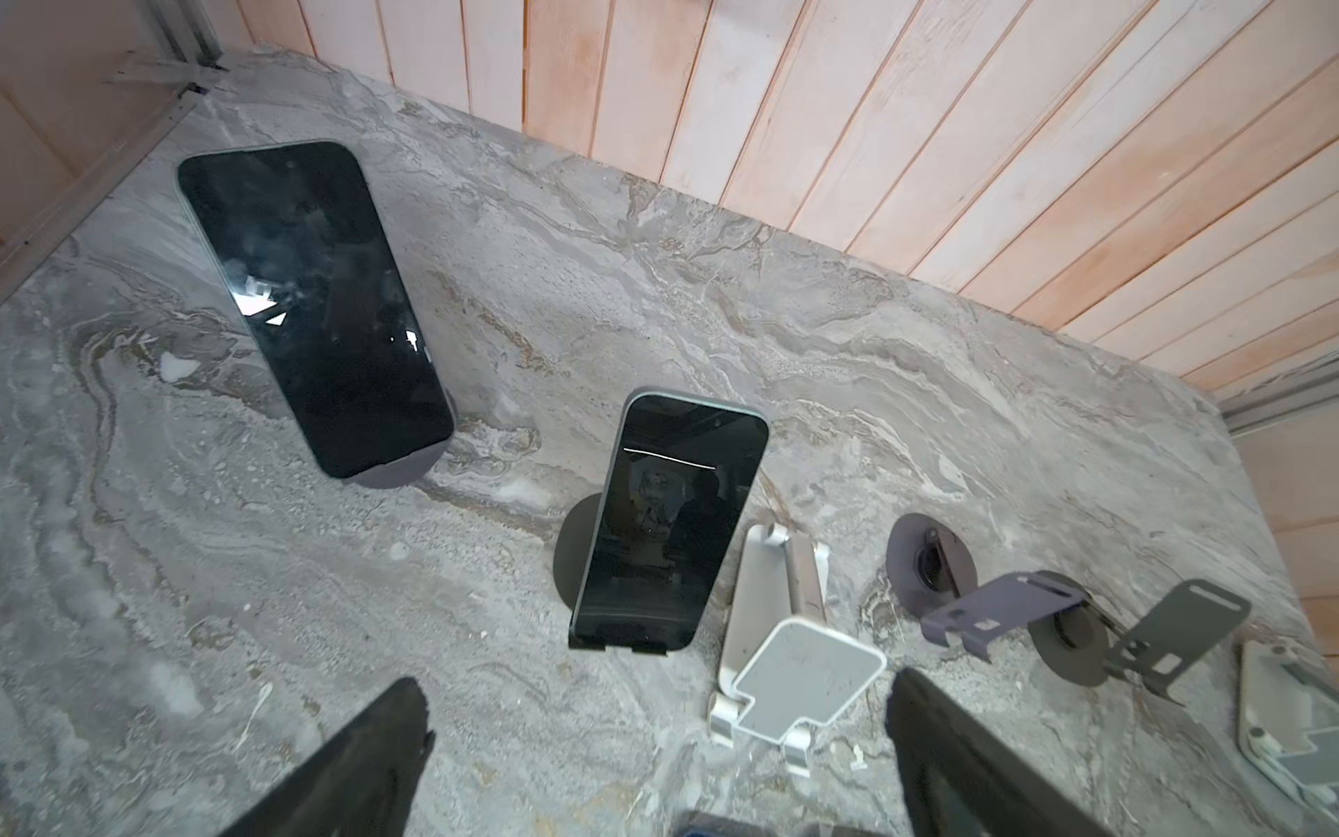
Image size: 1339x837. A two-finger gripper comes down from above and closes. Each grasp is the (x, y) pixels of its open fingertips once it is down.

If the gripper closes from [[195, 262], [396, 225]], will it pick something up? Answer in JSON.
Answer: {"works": true}

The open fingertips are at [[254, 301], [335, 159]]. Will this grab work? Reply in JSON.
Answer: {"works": false, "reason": "slips"}

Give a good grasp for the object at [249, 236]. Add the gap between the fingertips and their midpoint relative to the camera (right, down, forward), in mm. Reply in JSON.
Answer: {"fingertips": [[237, 363], [434, 309]], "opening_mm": 90, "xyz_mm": [-160, -47, 240]}

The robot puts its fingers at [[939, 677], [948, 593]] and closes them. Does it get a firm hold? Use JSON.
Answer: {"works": false, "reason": "finger_hits_object"}

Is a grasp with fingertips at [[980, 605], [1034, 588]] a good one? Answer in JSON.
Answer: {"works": false, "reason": "slips"}

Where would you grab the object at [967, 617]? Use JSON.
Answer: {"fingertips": [[959, 580], [1057, 617]]}

